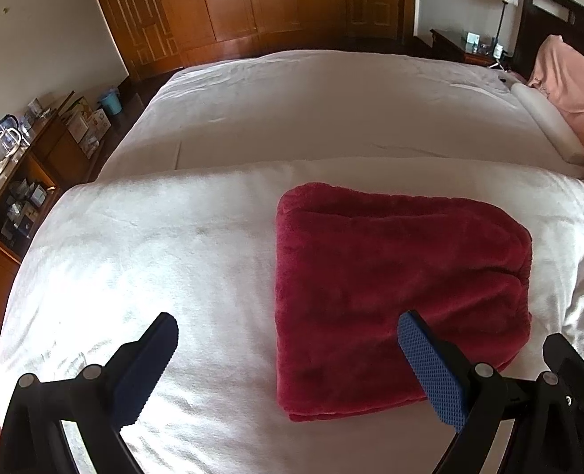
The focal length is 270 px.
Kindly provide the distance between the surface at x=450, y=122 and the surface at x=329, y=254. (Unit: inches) approximately 29.7 in
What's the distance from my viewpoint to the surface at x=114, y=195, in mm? approximately 457 mm
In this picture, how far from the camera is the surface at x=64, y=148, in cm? approximately 128.5 cm
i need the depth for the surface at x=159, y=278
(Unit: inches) approximately 14.9 in
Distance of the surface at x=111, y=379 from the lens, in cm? approximately 6.1 cm
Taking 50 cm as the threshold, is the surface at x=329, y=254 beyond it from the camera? no
